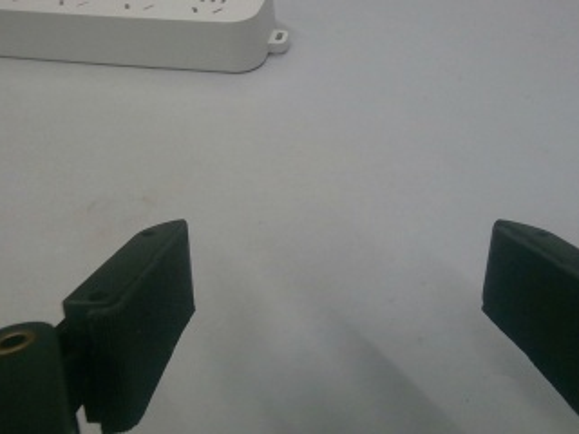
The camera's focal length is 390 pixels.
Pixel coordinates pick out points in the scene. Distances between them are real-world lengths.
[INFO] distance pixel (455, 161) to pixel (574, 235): 6 cm
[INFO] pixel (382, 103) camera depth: 22 cm
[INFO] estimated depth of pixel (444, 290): 14 cm
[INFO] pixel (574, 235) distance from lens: 16 cm
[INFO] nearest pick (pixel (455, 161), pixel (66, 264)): pixel (66, 264)
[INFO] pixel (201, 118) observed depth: 21 cm
